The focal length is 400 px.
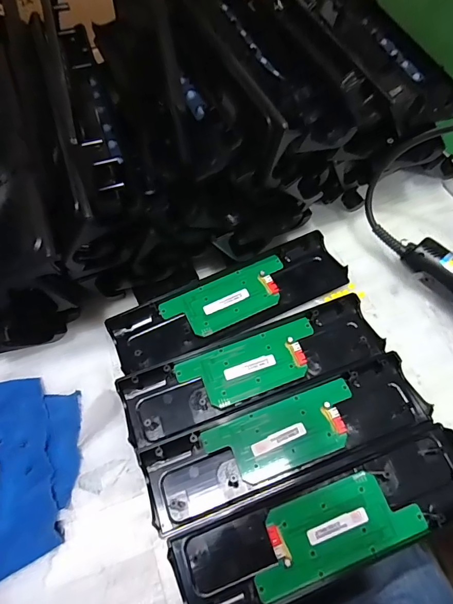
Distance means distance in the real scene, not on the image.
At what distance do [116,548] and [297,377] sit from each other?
20.6cm

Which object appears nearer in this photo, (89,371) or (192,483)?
(192,483)

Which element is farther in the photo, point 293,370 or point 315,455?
point 293,370

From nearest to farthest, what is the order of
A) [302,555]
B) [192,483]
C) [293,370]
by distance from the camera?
[302,555] → [192,483] → [293,370]

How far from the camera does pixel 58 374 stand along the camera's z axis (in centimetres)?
38.4

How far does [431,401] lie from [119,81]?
1.441 feet

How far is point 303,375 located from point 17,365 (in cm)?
28.2

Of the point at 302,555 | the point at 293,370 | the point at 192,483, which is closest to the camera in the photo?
the point at 302,555

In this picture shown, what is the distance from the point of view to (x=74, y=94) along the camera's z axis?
0.350 metres

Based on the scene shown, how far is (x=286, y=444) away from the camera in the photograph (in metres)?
0.337

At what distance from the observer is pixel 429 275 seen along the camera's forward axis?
38.5 centimetres

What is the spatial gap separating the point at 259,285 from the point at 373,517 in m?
0.227

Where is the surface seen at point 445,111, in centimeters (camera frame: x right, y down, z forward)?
(21.4, -18.7, 38.8)

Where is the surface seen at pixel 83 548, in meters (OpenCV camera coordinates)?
(-0.113, 0.195, 0.313)

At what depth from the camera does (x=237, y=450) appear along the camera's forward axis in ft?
1.101

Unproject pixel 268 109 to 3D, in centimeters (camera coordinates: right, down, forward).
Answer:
(3.2, -14.6, 30.0)

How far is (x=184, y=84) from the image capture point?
37.6cm

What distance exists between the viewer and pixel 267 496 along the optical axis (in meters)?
0.323

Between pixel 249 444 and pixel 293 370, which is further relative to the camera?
pixel 293 370

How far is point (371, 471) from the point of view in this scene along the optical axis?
0.329m

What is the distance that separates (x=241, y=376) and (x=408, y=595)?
1.091ft

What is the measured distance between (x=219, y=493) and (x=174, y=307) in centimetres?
18.1

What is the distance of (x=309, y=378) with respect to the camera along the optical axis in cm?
37.3
